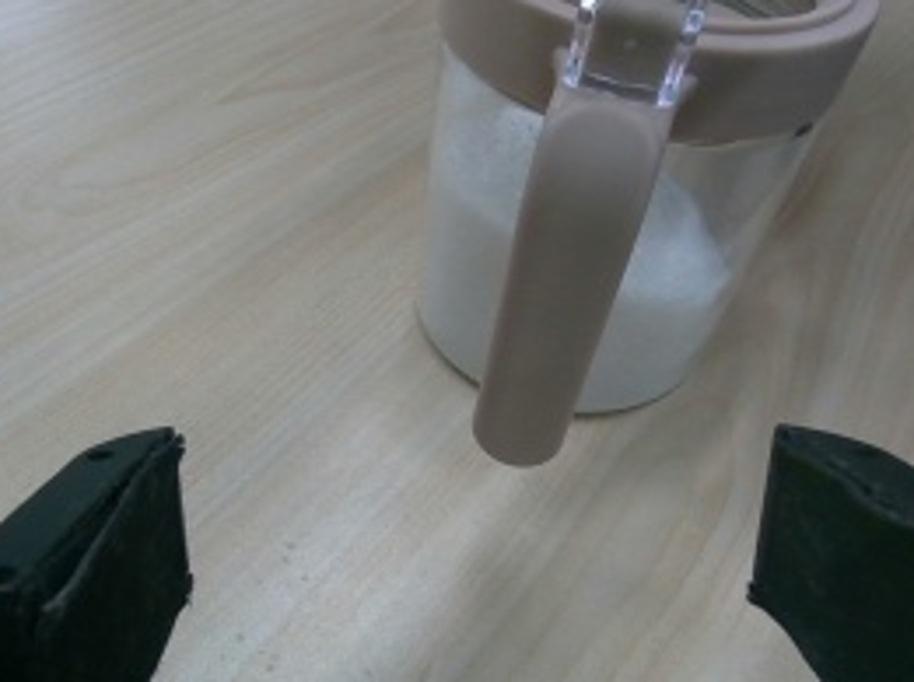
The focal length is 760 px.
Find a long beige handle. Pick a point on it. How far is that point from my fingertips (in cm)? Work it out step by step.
Where the fingertips would meet: at (478, 463), depth ≈ 11.4 cm
Long beige handle: at (600, 141), depth ≈ 10.8 cm
Ahead = object depth - fingertip depth = 10.8 - 11.4 = -0.6 cm
Right of the fingertips ≈ 1.7 cm
Down from the fingertips ≈ -4.6 cm
Straight-line distance = √(ahead² + right² + down²) = √((-0.6)² + 1.7² + (-4.6)²) = 4.9 cm
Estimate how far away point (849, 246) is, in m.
0.251
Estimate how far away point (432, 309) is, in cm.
19.5
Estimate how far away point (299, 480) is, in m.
0.172
